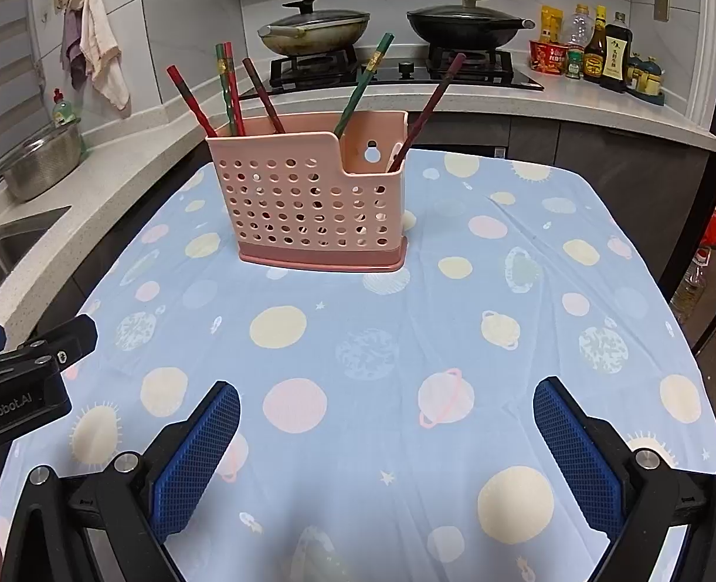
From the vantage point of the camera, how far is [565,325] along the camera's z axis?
0.935ft

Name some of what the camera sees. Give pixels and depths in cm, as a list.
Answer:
- pink utensil caddy (318, 198): 31.6 cm

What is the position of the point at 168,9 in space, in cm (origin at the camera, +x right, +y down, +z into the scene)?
(-50.9, -70.8, 62.1)

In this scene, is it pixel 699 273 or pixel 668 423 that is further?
pixel 699 273

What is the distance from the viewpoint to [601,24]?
2.314 feet

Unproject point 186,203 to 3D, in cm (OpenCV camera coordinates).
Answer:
(-27.3, -13.4, 51.7)

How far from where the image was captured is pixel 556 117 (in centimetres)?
63.4

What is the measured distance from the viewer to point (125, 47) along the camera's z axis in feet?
1.966

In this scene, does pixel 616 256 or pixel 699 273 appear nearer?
pixel 616 256

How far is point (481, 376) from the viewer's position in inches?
10.30

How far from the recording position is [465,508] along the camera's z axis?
191mm

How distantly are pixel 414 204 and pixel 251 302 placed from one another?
0.767 ft

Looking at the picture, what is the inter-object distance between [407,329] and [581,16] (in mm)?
1276

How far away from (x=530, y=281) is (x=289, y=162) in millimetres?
253

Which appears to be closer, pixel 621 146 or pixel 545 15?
pixel 621 146

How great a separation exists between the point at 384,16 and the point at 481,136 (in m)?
0.687

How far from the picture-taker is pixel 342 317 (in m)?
0.319

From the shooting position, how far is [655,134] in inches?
23.27
